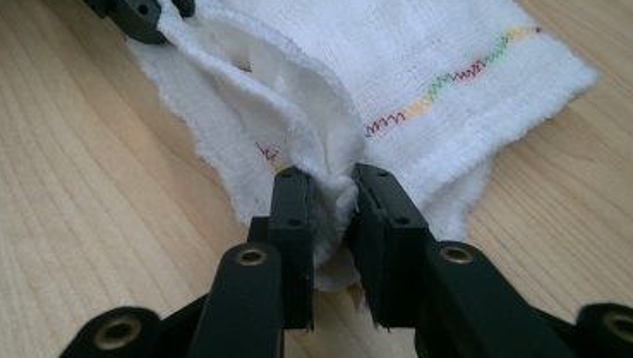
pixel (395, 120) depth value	112 millimeters
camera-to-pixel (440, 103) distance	118 millimeters
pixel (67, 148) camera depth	122 millimeters
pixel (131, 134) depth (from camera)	128 millimeters
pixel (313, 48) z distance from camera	119 millimeters
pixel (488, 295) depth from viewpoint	58 millimeters
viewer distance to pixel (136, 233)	111 millimeters
